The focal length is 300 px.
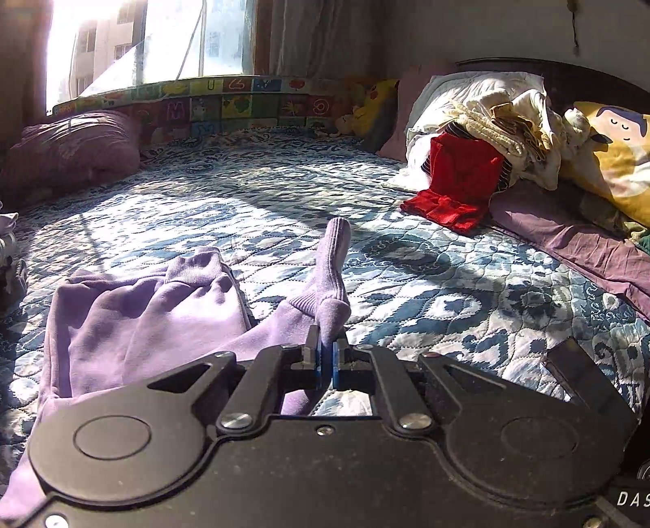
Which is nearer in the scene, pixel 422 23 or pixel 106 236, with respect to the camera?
pixel 106 236

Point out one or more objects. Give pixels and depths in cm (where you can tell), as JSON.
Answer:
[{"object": "purple sheet", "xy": [577, 239], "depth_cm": 50.6}, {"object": "lavender garment", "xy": [154, 312], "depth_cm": 28.4}, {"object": "colourful alphabet mat", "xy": [211, 105], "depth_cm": 144.4}, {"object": "bright window", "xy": [154, 41]}, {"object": "purple pillow", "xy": [72, 150]}, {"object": "blue-and-white quilted bedspread", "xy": [426, 284], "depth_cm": 41.4}]

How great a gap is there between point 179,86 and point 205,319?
5.138 feet

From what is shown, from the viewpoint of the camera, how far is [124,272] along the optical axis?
0.39m

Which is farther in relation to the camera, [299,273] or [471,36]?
[471,36]

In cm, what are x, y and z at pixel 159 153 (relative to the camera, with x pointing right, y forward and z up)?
(-87.8, 134.5, 57.1)

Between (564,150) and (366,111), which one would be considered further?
(366,111)

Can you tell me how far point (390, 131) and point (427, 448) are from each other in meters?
1.57

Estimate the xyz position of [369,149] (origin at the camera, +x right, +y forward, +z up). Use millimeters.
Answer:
(220, 1488, 585)

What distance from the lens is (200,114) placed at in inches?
57.11

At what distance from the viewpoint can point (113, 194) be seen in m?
0.79

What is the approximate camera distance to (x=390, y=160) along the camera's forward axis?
1.26 meters

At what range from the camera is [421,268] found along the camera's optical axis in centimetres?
46.1

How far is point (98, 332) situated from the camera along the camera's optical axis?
261mm

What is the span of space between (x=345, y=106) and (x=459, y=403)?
1.96 meters

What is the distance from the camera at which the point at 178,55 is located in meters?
1.22

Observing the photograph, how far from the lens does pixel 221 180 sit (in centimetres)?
91.1

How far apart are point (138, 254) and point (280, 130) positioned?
147.0 cm
